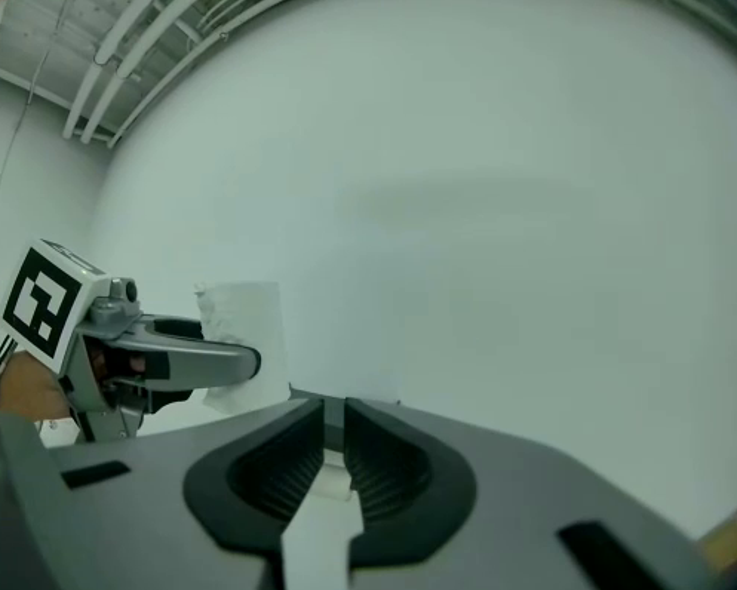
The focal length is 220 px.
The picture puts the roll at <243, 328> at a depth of 14.8 cm.
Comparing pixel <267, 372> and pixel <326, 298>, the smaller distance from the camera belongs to pixel <267, 372>.
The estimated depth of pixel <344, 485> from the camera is 19.4 cm.
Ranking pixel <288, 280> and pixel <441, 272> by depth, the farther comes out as pixel <288, 280>.
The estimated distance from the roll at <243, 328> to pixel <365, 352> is 19.0 cm.
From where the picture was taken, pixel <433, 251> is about 30.0 cm away.
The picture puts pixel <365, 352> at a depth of 30.7 cm.
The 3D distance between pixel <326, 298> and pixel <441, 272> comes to 16.6 cm.
